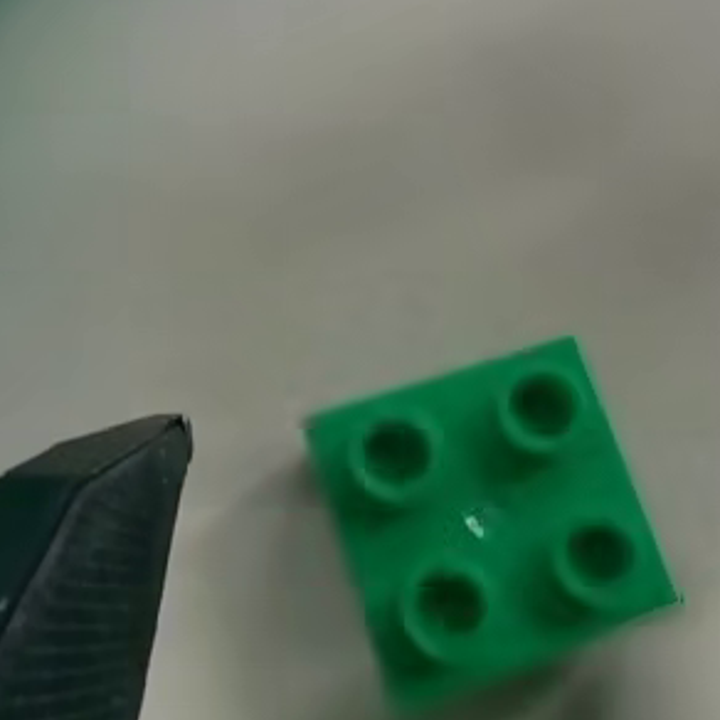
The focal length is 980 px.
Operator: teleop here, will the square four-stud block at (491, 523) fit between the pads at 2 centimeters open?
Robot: No
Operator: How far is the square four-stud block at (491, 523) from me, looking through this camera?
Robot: 0.10 meters or so.
